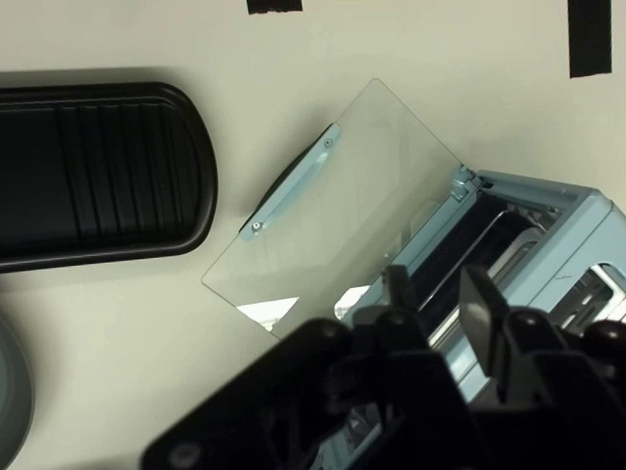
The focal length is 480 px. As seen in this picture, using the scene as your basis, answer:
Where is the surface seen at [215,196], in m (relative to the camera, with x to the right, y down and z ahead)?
(-0.088, -0.035, 0.445)

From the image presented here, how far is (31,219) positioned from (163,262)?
119 millimetres

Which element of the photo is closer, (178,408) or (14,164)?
(14,164)

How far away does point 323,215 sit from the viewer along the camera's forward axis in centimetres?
48.5

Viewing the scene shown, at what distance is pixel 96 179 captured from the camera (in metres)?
0.453

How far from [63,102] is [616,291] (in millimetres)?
471

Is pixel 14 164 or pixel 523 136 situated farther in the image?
pixel 523 136

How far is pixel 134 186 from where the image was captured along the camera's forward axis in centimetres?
45.9

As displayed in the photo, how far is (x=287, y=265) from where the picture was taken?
492 millimetres

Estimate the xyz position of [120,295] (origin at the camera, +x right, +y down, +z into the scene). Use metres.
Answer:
(-0.186, 0.059, 0.480)

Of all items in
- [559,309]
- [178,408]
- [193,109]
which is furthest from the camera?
[178,408]

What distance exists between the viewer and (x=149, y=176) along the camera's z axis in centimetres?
45.8

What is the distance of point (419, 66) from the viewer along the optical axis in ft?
1.529

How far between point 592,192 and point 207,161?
0.310m

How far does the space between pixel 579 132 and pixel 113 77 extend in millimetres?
470

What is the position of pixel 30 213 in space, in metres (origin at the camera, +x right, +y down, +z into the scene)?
(-0.254, -0.019, 0.452)

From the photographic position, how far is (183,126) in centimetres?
44.4

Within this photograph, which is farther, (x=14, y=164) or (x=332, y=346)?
(x=14, y=164)

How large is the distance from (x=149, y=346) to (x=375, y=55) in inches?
14.34

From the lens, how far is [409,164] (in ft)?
1.586

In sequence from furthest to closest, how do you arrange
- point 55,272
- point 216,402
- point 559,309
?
point 55,272 → point 559,309 → point 216,402

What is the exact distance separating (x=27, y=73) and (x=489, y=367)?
1.490 ft

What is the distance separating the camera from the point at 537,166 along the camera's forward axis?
502 millimetres
